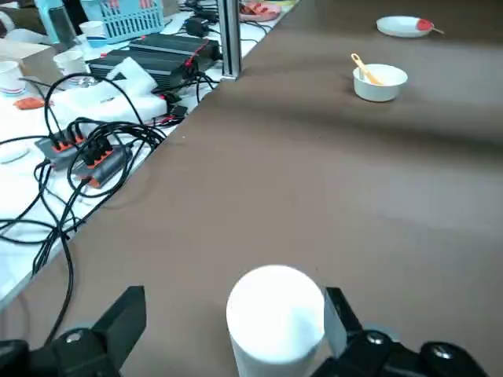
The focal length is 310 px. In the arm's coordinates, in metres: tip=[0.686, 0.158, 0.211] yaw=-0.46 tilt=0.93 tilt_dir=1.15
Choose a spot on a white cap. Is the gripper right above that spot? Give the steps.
White cap: at (275, 314)
Going straight down, the gripper lands at: (241, 315)
Gap right in the picture: about 0.019 m
Gap up in the picture: about -0.001 m
Picture right, in the arm's axes = (cos(yaw), sin(yaw)) = (cos(-0.46), sin(-0.46)) = (0.896, -0.444)
Picture up, in the arm's axes = (-sin(yaw), cos(yaw)) = (0.444, 0.896)
Move = gap right * picture right + gap up * picture up = 0.019 * (0.896, -0.444) + (-0.001) * (0.444, 0.896) = (0.017, -0.009) m
Goal = tip + move = (0.686, 0.158) + (0.017, -0.009) = (0.703, 0.149) m
Distance to move = sqrt(0.017^2 + (-0.009)^2) = 0.019 m
Lined up (within 0.02 m)? 0.019 < 0.02, so yes
